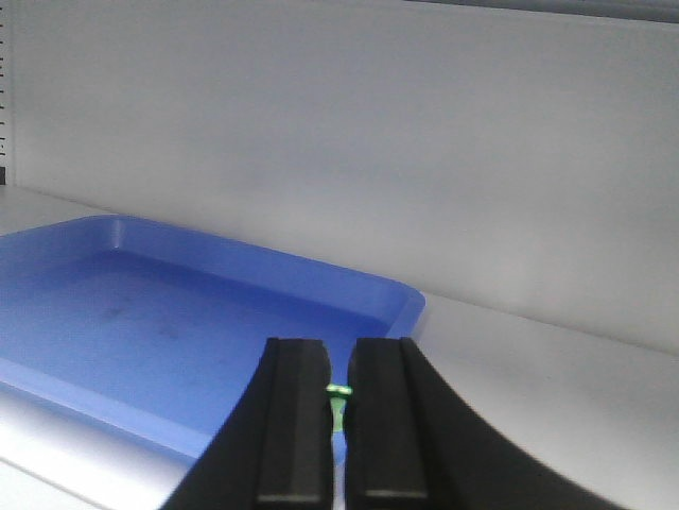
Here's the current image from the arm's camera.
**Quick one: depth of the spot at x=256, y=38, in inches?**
Approx. 21.5 inches.

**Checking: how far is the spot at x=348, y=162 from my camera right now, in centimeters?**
Approx. 53.6 centimeters.

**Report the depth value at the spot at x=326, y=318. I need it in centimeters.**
Approx. 42.8 centimeters.

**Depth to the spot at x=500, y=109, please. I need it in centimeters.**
Approx. 47.7 centimeters.

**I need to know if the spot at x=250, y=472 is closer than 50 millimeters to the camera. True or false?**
False.

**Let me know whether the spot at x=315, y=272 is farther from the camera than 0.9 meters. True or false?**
False.

